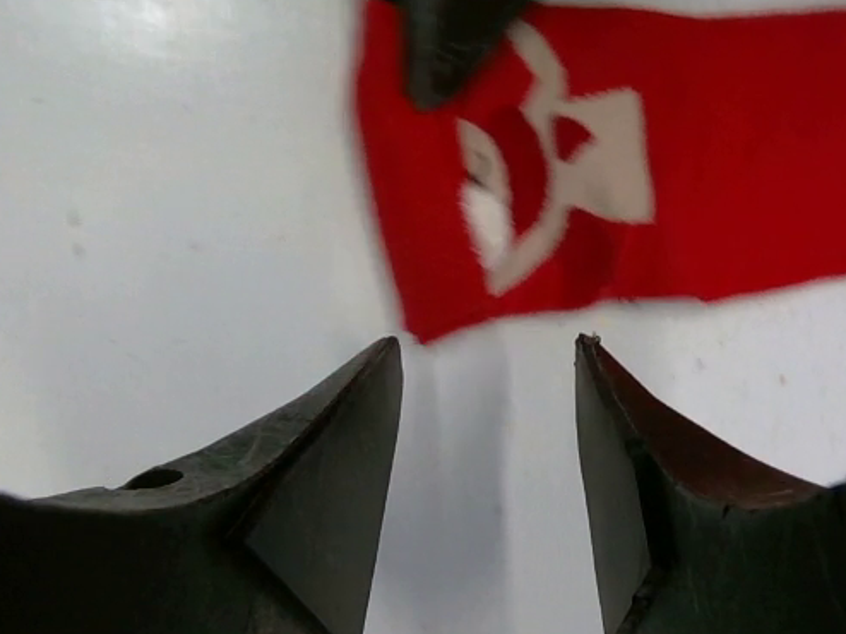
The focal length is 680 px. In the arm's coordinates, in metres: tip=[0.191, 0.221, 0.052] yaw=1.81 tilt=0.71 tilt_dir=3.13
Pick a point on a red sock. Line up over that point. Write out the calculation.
Red sock: at (634, 155)
Where the gripper would land: (459, 309)
Offset right in the image ~ 0.049 m
Offset up in the image ~ 0.043 m
Image right, in the arm's axes = (cos(yaw), sin(yaw)) = (cos(1.81), sin(1.81)) = (-0.237, 0.972)
Image up, in the arm's axes = (-sin(yaw), cos(yaw)) = (-0.972, -0.237)
Move = offset right * image right + offset up * image up = 0.049 * (-0.237, 0.972) + 0.043 * (-0.972, -0.237) = (-0.053, 0.037) m
Target = tip + move = (0.191, 0.221) + (-0.053, 0.037) = (0.138, 0.258) m
Length of the move = sqrt((-0.053)**2 + 0.037**2) = 0.065 m
Lined up to begin with (within 0.02 m)? 0.065 >= 0.02, so no
